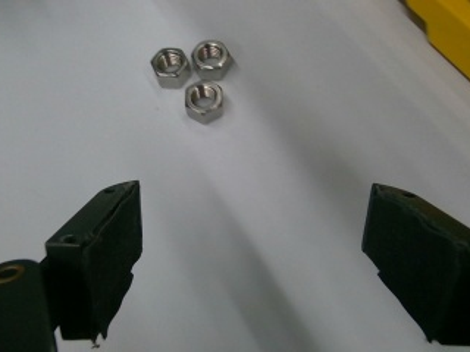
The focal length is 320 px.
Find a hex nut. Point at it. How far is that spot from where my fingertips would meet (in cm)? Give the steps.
Where the fingertips would meet: pixel (246, 194), depth ≈ 11.2 cm
Hex nut: pixel (203, 93), depth ≈ 19.1 cm
Forward = object depth − fingertip depth = 19.1 − 11.2 = 7.9 cm
Right of the fingertips ≈ -2.0 cm
Down from the fingertips ≈ -5.6 cm
Distance = √(forward² + right² + down²) = √(7.9² + (-2.0)² + (-5.6)²) = 9.9 cm
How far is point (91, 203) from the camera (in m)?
0.083
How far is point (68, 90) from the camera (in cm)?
20.3
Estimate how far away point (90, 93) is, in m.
0.201
